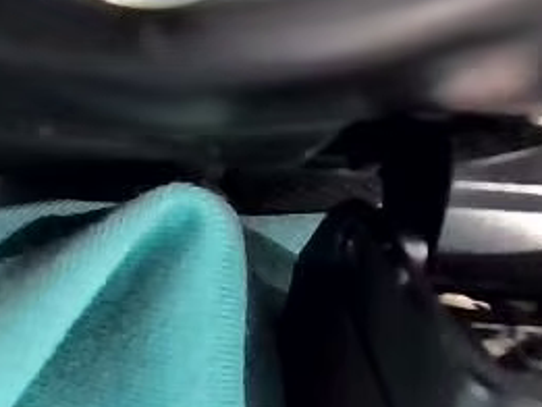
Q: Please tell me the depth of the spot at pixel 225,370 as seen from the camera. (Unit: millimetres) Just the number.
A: 58
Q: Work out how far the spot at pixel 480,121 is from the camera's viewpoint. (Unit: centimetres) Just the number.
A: 5.9
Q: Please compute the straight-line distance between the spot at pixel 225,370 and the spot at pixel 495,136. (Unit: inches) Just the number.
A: 1.2
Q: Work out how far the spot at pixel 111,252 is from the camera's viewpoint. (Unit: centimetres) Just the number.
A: 5.5
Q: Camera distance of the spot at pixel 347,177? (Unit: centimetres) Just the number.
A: 7.6
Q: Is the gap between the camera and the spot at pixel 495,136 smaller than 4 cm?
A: no
